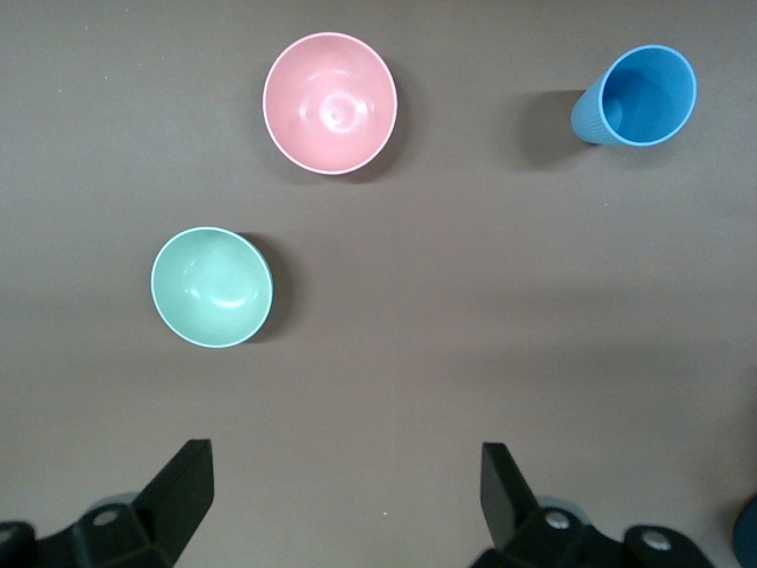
1. Shift the hand to face the pink bowl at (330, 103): how much over and up or down? No need to be exact.
4 cm left, 22 cm up
